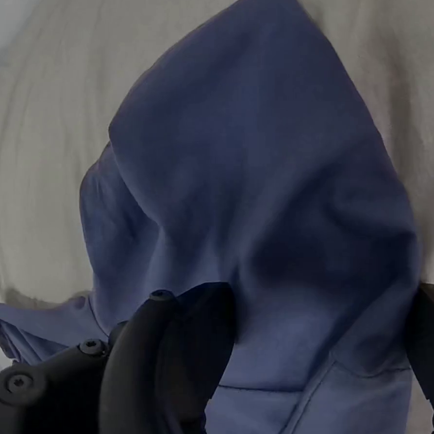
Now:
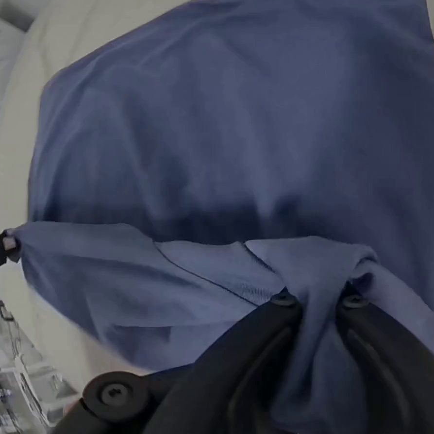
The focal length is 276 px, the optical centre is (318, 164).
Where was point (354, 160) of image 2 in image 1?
[194, 180]
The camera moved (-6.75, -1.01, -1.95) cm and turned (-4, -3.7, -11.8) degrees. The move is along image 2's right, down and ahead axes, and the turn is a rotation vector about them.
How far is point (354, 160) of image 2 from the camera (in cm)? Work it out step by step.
Match in image 1: (194, 180)
Lens distortion: too large to triangulate
Estimated depth ≈ 14.2 cm
